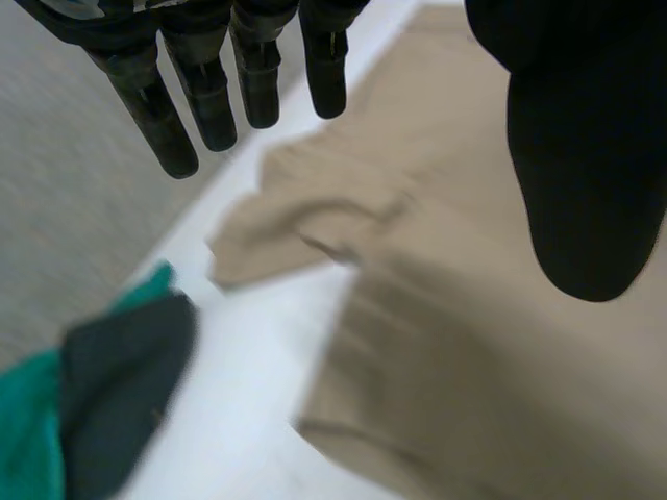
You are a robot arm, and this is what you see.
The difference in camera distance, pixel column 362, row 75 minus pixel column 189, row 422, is 27.0cm.
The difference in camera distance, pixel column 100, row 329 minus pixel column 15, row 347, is -28.7cm.
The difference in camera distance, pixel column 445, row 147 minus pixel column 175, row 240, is -36.4cm.
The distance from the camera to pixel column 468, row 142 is 35.6cm.
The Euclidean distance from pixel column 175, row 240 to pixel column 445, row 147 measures 53.6cm.
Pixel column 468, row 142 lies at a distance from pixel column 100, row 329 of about 36.7cm.
